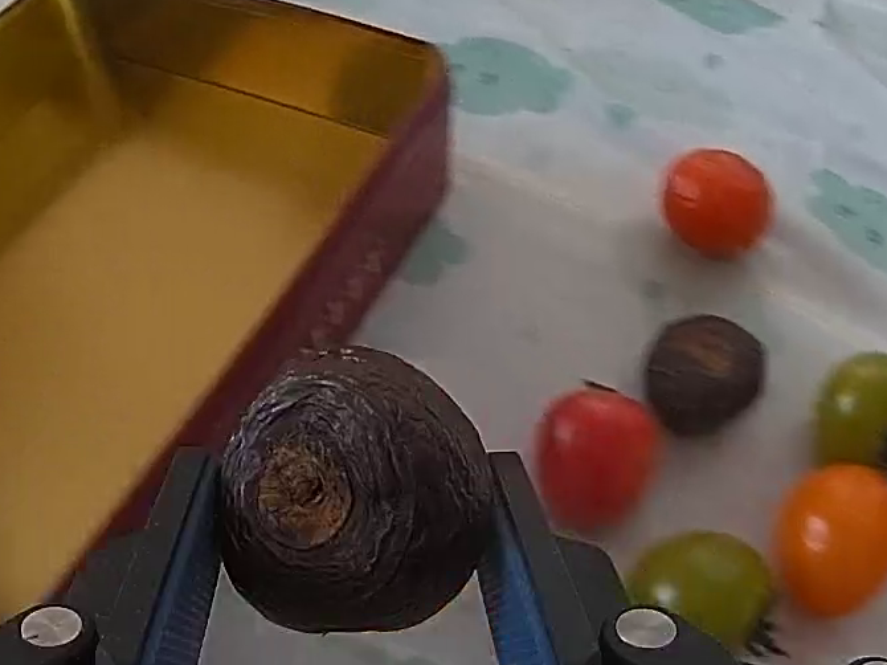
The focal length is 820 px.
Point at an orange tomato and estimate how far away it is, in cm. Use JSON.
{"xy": [840, 539], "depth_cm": 15.9}
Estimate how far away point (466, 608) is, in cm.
18.6
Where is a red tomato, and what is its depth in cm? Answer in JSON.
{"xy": [595, 457], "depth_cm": 18.4}
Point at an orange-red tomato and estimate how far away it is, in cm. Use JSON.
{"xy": [716, 202], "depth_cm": 23.4}
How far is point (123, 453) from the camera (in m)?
0.220
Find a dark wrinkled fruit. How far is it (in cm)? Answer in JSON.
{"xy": [356, 490], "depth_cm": 10.3}
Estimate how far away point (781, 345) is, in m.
0.226
